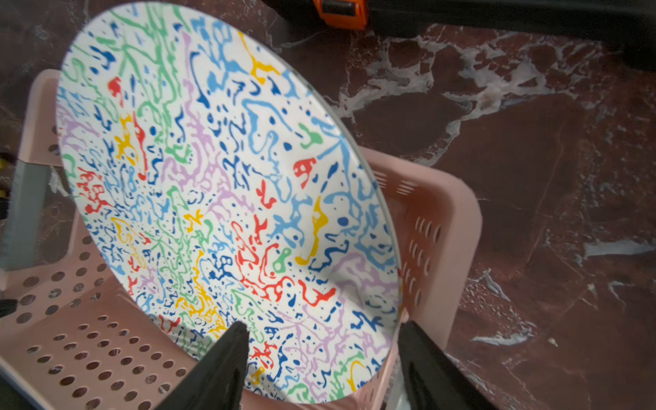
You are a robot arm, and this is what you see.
Under 6 centimetres from the camera, the surface at 345,234? No.
In this picture, how far from the camera is the surface at 565,340? (in centimeters) A rough figure will do. Approx. 15 centimetres.
how far is it the surface at 158,326 to the surface at 63,330
(in centimeters) A rough figure will do. Approx. 7 centimetres.
